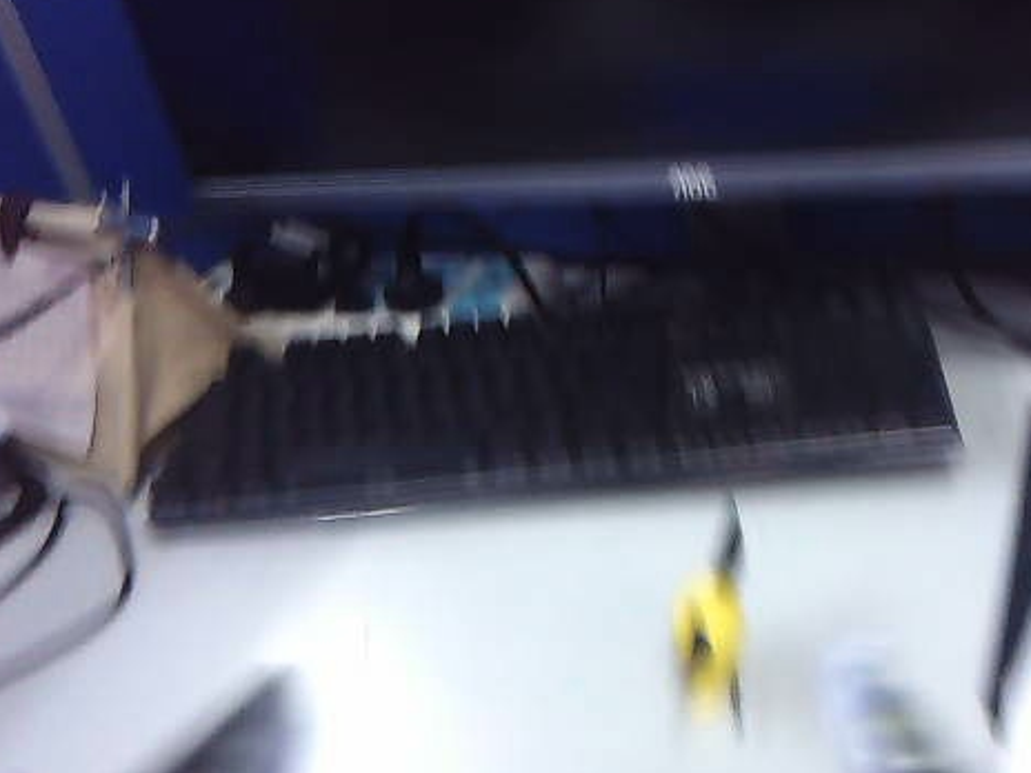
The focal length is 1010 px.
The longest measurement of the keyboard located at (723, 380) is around 418 millimeters.
